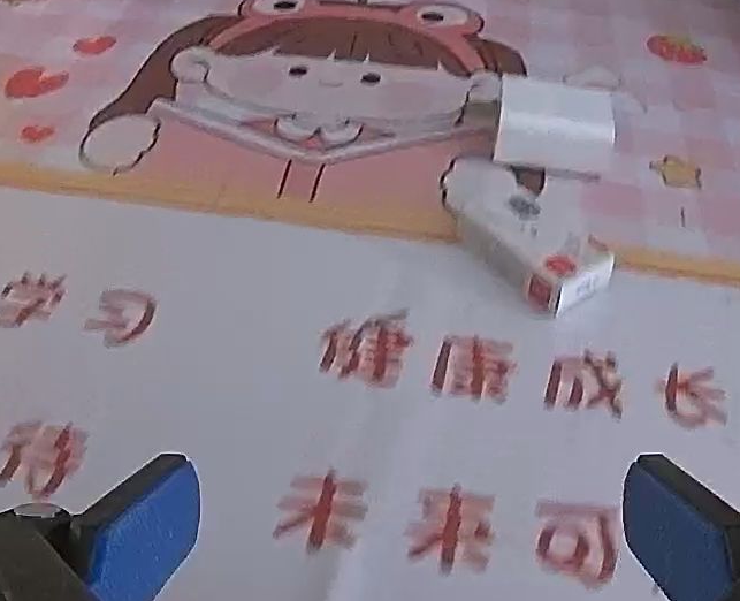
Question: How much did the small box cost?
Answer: The photo can't show what the box cost.

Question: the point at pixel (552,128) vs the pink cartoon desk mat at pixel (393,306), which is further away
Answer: The point at pixel (552,128)

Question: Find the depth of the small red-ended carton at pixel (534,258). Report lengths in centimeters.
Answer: 29.8 cm

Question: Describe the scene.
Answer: A white surface with red Chinese characters and a pink cartoon picture of a girl fills the view. A small white box with red markings and a plain white squarish object sit toward the upper right. Two blue-padded gripper fingers reach in from the bottom corners.

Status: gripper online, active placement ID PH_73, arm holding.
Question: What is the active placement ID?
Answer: PH_73

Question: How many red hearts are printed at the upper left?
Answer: There are three red hearts.

